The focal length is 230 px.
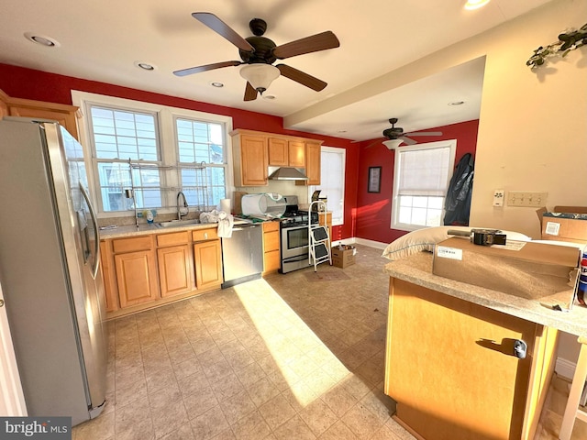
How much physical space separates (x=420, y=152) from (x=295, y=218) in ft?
8.96

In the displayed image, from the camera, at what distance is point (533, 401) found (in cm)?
94

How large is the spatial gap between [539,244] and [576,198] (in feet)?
2.86

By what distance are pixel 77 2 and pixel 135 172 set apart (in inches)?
70.8

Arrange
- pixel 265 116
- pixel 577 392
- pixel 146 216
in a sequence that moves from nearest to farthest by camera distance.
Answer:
pixel 577 392 < pixel 146 216 < pixel 265 116

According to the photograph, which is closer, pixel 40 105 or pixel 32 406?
pixel 32 406

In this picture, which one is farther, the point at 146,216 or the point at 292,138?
the point at 292,138

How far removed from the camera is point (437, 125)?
3994 millimetres

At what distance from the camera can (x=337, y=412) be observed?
143cm

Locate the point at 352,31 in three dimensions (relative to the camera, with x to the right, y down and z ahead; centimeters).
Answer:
(46, -148, 181)

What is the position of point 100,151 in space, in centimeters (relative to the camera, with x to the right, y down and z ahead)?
(-232, -82, 277)

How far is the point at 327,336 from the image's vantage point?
2164 millimetres

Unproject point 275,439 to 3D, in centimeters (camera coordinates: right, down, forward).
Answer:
(-10, 121, 128)

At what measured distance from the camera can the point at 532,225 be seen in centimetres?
170

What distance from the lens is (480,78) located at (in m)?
2.19

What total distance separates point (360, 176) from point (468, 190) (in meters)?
2.22

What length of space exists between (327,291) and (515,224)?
2.03 m

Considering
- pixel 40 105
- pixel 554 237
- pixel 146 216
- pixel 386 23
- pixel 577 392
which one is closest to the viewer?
pixel 577 392

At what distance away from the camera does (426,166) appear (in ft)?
14.1

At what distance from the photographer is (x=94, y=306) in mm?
1519

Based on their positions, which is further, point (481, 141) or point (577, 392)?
point (481, 141)

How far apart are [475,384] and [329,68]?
8.78ft

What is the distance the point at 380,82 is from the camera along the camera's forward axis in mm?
2512
